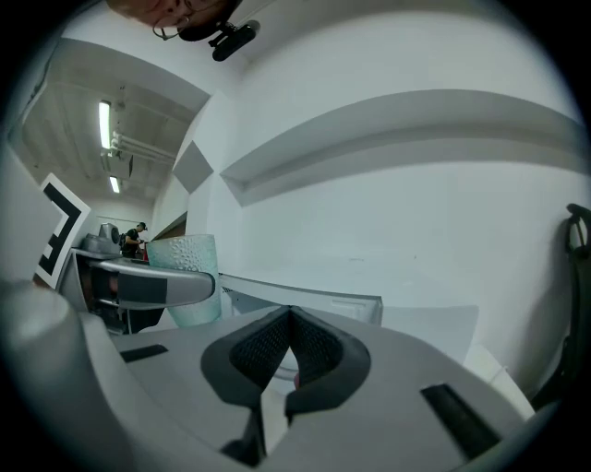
Say which is nearer to the lens: the cup @ (185, 264) or the spot at (269, 185). -> cup @ (185, 264)
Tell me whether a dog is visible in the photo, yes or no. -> No, there's no dog in view.
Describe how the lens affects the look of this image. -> It's a wide fisheye view with curved lines and dark, rounded corners.
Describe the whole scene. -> A gripper with dark, textured fingers is in the foreground, in a room with white walls. To the left are a pale teal textured cup, a grey mechanical part and a black-and-white marker, with a person in dark clothes farther back under ceiling lights. Part of another person's face, with glasses, shows at the top.
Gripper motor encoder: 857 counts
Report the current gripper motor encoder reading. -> 857 counts
what's the real distance the spot at (269, 185) to the cup @ (185, 264)
Use centimeters. -> 59.2
